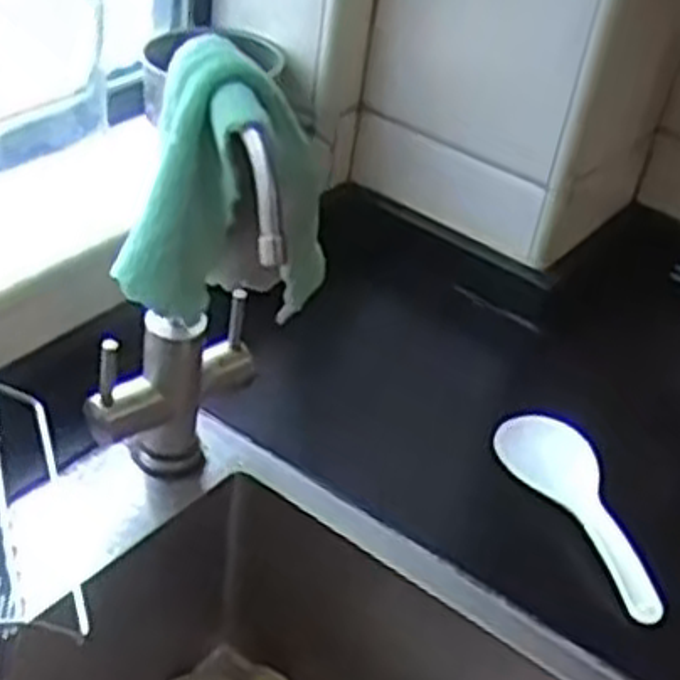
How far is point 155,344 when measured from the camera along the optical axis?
64.9 cm

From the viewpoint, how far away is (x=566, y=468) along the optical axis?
2.363 ft

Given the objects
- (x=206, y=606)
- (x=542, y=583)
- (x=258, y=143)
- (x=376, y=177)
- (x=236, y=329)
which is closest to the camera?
(x=258, y=143)

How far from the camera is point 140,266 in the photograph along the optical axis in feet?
1.679

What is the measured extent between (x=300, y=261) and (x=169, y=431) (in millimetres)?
217

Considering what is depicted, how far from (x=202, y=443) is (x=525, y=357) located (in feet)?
0.989

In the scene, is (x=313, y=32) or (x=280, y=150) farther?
(x=313, y=32)

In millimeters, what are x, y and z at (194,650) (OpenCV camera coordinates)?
(-107, 228, 794)

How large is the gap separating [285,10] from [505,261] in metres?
0.269

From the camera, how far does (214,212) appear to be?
20.87 inches

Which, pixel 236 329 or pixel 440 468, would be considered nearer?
pixel 236 329

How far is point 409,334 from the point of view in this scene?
0.951 m

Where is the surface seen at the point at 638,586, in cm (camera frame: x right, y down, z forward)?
(17.5, 14.5, 65.0)

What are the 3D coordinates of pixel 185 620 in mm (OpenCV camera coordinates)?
(-111, 202, 783)

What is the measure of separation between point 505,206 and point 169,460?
352 mm

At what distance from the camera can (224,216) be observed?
522mm

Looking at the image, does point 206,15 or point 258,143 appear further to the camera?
point 206,15

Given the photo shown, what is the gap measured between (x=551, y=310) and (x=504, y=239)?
7.8 centimetres

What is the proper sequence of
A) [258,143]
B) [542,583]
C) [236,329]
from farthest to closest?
[542,583]
[236,329]
[258,143]

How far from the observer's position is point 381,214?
2.985ft

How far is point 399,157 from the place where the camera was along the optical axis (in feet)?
3.081

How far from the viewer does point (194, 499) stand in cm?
69.7

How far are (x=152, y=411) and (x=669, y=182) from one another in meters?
0.496
